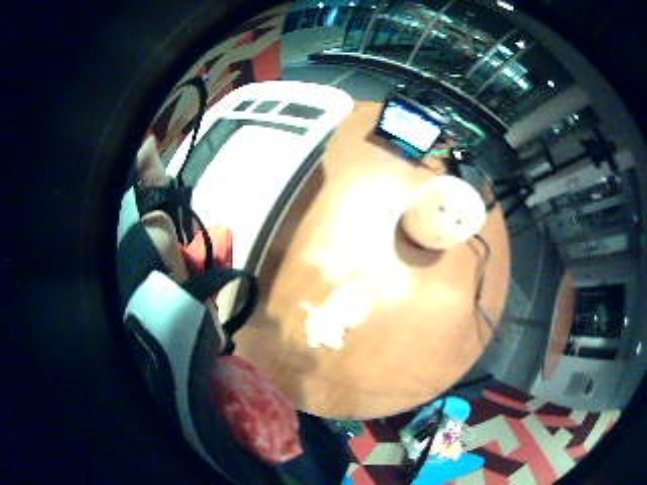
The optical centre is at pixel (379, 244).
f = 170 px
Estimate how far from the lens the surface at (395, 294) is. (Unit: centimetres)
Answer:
approximately 28.2 centimetres
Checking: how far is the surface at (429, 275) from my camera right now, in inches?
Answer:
approximately 12.0 inches
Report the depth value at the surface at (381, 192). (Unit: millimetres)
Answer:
approximately 325 millimetres
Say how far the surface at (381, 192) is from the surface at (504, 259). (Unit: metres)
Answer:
approximately 0.365 metres
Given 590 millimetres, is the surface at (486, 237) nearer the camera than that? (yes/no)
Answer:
yes
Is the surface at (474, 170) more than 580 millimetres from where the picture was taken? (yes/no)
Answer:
no
